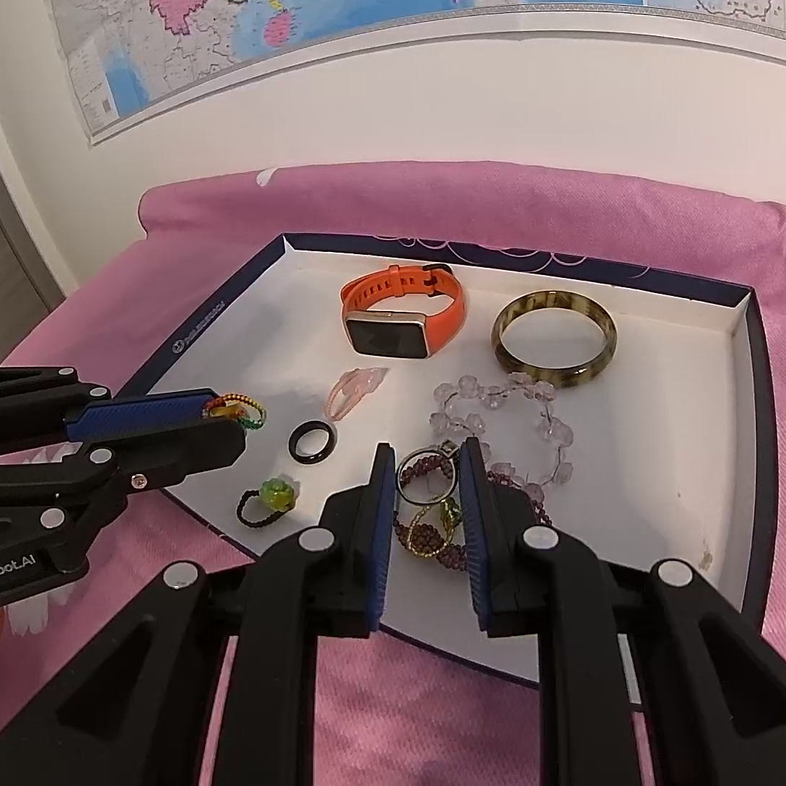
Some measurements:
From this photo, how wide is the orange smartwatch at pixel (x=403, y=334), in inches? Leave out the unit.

2.4

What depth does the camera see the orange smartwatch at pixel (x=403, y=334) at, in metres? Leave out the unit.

0.214

